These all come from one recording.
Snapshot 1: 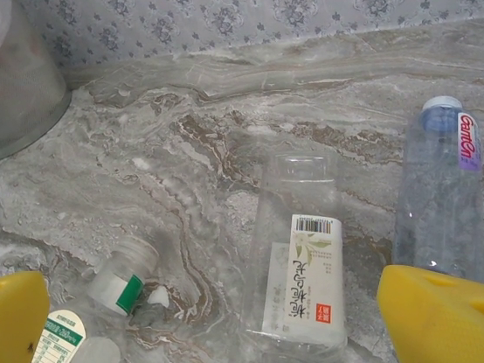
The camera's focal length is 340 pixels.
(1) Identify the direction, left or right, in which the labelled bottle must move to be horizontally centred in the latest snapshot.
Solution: left
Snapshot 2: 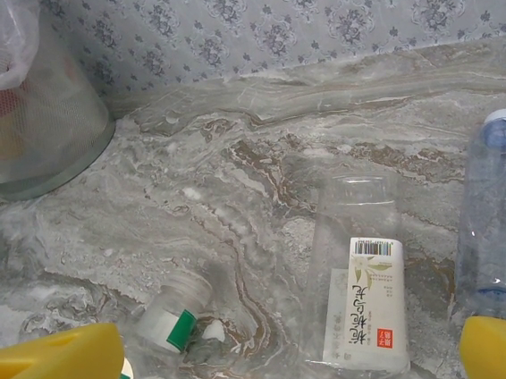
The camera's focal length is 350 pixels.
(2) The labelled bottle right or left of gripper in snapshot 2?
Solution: right
